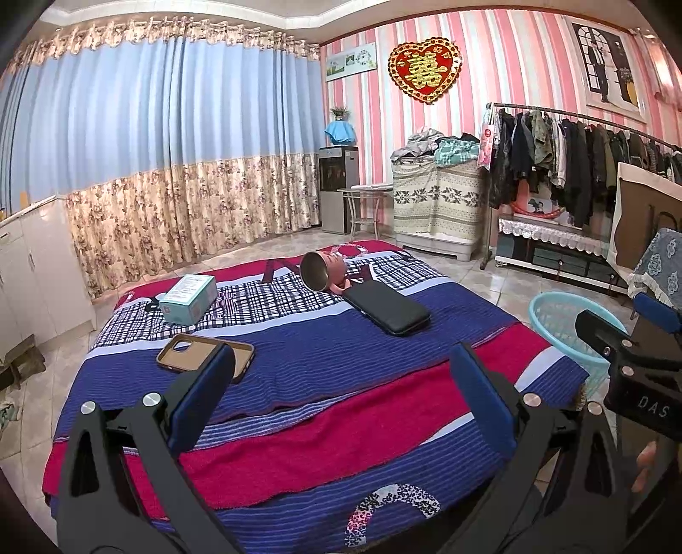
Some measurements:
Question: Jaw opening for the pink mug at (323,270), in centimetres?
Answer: To grasp the pink mug at (323,270), the gripper must open about 9.2 centimetres.

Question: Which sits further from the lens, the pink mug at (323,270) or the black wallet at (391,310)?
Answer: For the black wallet at (391,310) versus the pink mug at (323,270), the deeper object is the pink mug.

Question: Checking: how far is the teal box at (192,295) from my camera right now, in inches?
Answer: From where the picture was taken, the teal box at (192,295) is about 16.2 inches away.

